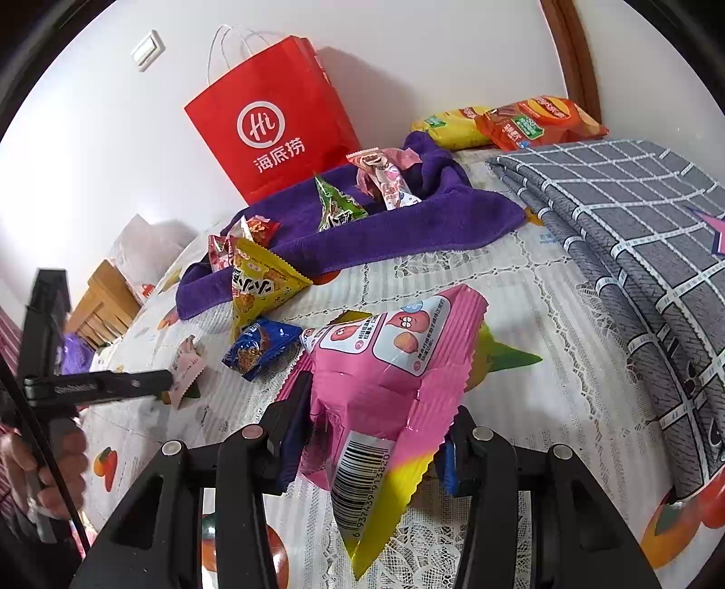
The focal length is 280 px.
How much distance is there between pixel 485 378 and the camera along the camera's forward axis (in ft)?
0.408

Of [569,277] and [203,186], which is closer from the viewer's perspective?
[569,277]

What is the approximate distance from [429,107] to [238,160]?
1.182ft

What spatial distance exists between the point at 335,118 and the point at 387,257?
0.289 m

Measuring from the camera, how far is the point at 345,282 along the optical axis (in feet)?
0.735

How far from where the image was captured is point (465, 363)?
83mm

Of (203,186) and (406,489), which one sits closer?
(406,489)

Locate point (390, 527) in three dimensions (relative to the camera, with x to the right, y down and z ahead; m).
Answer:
(0.006, 0.067, 0.065)

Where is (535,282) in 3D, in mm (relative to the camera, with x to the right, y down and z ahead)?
(103, -15, 152)

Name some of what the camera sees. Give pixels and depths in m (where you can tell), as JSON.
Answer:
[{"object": "green packet", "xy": [335, 204], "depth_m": 0.239}, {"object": "folded grey checked blanket", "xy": [634, 227]}, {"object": "purple towel", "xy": [408, 227], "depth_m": 0.203}, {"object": "red paper bag", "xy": [272, 123], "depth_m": 0.347}]

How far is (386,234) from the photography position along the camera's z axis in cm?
21.0

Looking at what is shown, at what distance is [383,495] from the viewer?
0.230ft

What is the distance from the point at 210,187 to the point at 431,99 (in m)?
0.523

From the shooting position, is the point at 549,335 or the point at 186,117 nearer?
the point at 549,335

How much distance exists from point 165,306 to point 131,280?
1.169 feet

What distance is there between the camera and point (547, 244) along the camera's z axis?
168 millimetres

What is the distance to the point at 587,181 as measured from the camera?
0.155 m

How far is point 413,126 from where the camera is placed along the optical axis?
396 millimetres
